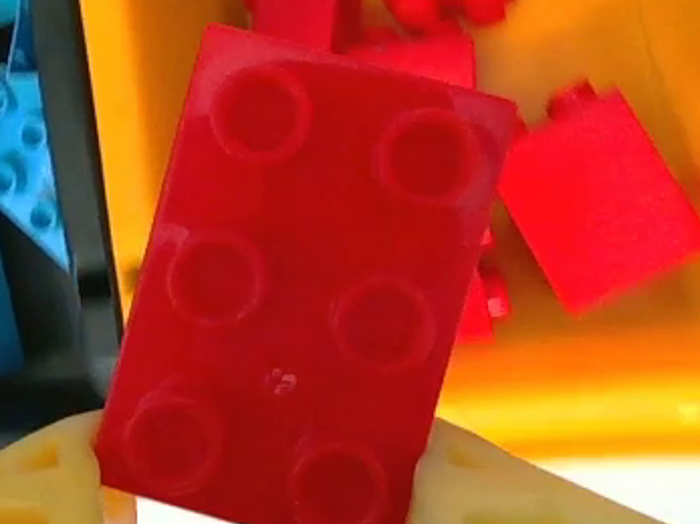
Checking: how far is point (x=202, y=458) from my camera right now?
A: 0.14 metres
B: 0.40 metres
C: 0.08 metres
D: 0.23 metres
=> C
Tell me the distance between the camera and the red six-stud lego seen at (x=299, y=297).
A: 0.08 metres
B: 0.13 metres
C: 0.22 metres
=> A
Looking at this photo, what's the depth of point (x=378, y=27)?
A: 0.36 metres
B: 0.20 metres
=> B
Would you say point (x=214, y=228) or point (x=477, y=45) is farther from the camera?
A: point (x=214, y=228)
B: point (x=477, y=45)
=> B
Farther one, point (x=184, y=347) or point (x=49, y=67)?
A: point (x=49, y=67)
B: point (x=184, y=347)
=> A
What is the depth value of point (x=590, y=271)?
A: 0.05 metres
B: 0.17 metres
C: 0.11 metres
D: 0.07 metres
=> B
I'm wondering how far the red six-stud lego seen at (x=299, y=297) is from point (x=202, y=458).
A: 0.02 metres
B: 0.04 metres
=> A
